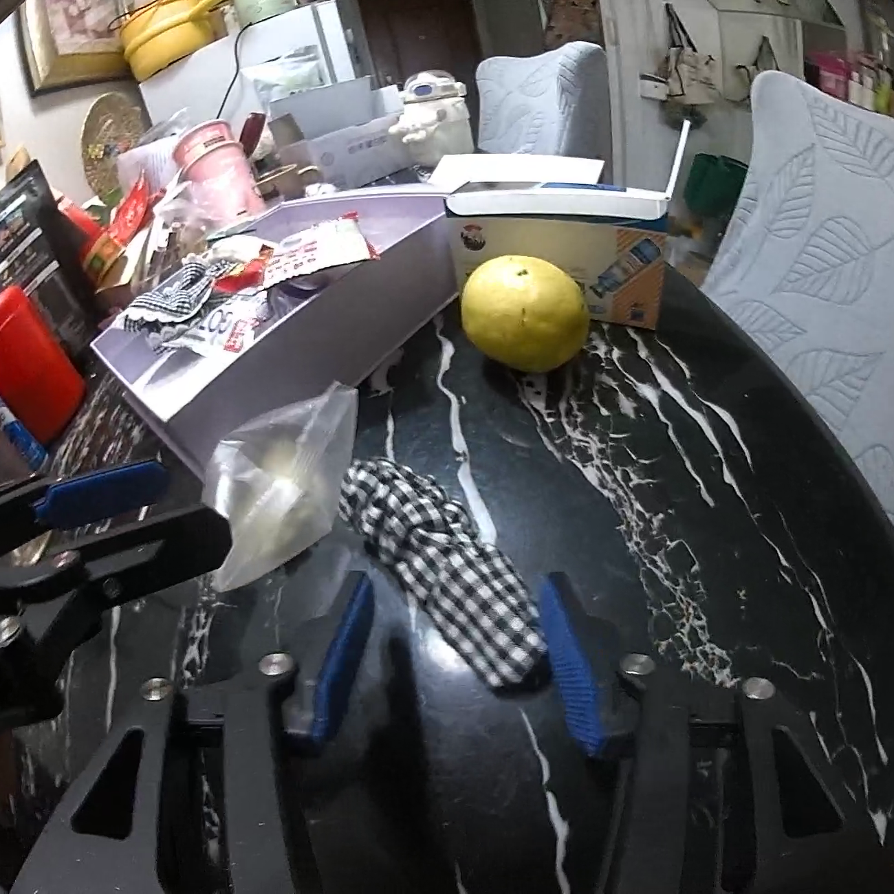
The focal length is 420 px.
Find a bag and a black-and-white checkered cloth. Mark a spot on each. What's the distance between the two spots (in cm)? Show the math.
Bag: pixel (276, 473), depth ~ 14.2 cm
Black-and-white checkered cloth: pixel (421, 535), depth ~ 12.3 cm
Offset across the image ~ 5.7 cm
Depth offset = 14.2 - 12.3 = 1.9 cm
Distance = sqrt(offset across the image**2 + depth offset**2) = sqrt(5.7**2 + 1.9**2) = 6.0 cm
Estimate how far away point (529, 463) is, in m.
0.165
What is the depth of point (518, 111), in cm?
51.1
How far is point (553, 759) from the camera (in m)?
0.099
